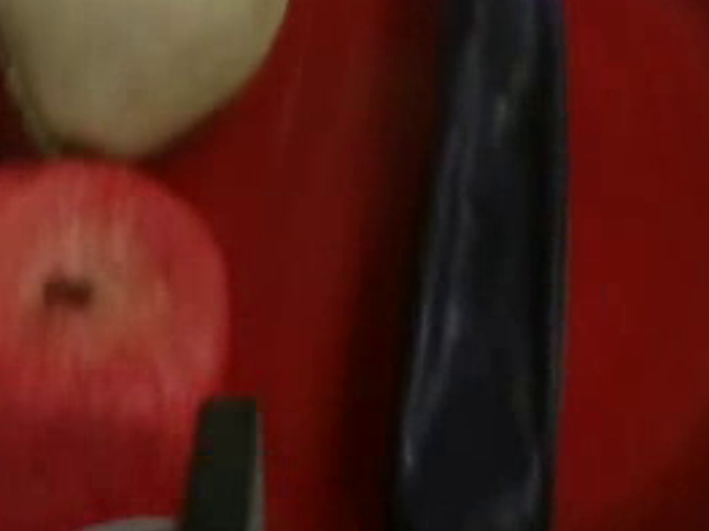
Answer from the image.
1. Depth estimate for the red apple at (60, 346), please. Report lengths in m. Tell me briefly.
The distance between the lens and the red apple at (60, 346) is 0.312m.
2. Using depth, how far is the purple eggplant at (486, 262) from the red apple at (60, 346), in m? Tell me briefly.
As the crow flies, the purple eggplant at (486, 262) to the red apple at (60, 346) is 0.093m.
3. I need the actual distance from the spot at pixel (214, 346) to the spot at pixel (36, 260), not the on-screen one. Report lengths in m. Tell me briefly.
The 3D distance between the spot at pixel (214, 346) and the spot at pixel (36, 260) comes to 0.039m.
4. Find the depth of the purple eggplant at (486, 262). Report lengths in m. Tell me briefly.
The purple eggplant at (486, 262) has a depth from the camera of 0.348m.
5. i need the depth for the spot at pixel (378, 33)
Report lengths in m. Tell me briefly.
From where the picture was taken, the spot at pixel (378, 33) is about 0.389m away.
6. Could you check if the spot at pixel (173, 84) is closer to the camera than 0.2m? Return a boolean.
false
